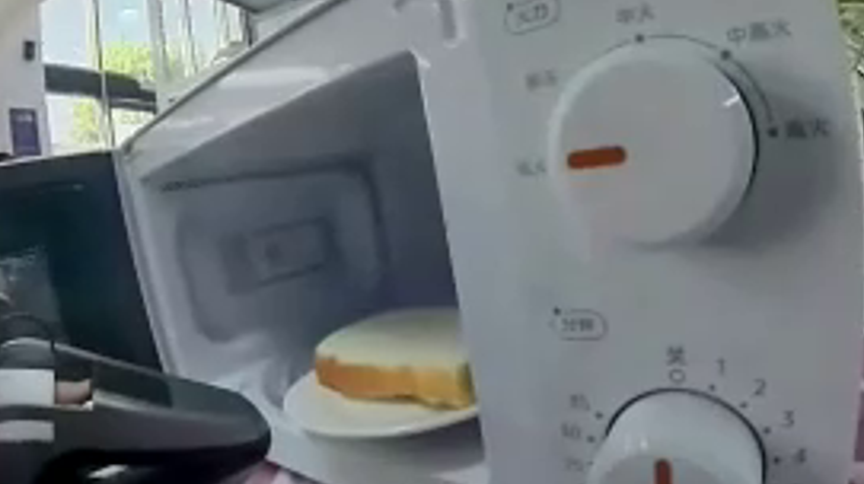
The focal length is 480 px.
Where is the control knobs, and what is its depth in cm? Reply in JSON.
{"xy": [655, 144], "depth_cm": 8.0}
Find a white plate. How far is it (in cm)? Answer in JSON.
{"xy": [342, 412], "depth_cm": 24.6}
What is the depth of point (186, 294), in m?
0.358
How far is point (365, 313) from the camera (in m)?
0.526
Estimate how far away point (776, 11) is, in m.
0.074
